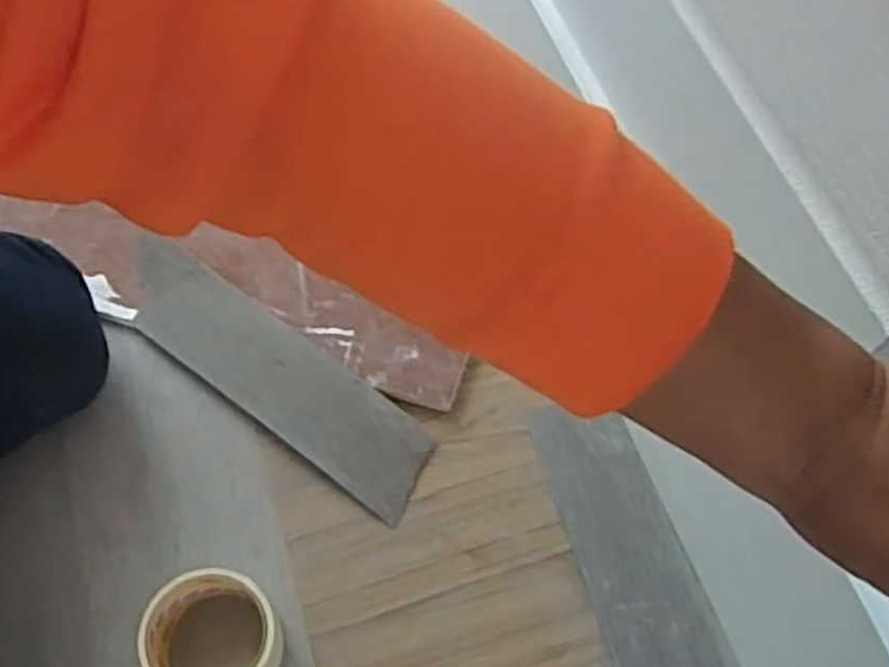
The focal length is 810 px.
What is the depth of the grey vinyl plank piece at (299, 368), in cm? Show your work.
Endpoints: (138, 261), (417, 481)
Physical size ≈ 30.2 cm
Apparent size = sqrt((417 - 138)^2 + (481 - 261)^2) = 355 px
Depth = focal length * physical size / apparent size = 810 * 30.2 / 355 = 68.9 cm
